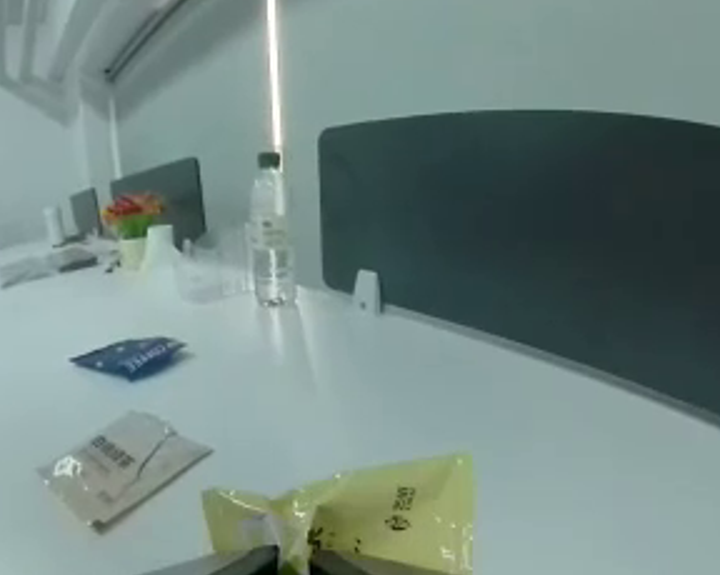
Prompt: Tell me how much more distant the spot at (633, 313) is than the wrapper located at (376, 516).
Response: The spot at (633, 313) sits 21.3 cm further back.

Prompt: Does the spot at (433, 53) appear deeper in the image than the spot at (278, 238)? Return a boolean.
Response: true

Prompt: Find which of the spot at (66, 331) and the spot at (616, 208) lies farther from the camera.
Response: The spot at (66, 331) is the more distant one.

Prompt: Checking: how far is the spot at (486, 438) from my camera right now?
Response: I'd say 26.4 cm.

